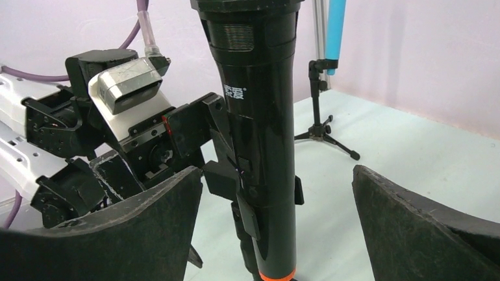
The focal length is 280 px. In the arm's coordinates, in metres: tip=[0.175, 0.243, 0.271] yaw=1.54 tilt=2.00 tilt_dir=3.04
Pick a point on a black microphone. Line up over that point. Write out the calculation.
Black microphone: pixel (247, 10)
Where the gripper would land: (276, 172)
Gap right in the image ≈ 0.001 m
Gap up in the image ≈ -0.003 m
Image right, in the arm's axes = (cos(yaw), sin(yaw)) = (cos(1.54), sin(1.54)) = (0.031, 1.000)
Image up, in the arm's axes = (-sin(yaw), cos(yaw)) = (-1.000, 0.031)
Move = gap right * image right + gap up * image up = 0.001 * (0.031, 1.000) + (-0.003) * (-1.000, 0.031) = (0.003, 0.001) m
New position = tip + move = (0.175, 0.243) + (0.003, 0.001) = (0.178, 0.244) m
Length of the move = sqrt(0.003^2 + 0.001^2) = 0.003 m
Lined up before moving (within 0.02 m)? 0.003 < 0.02, so yes
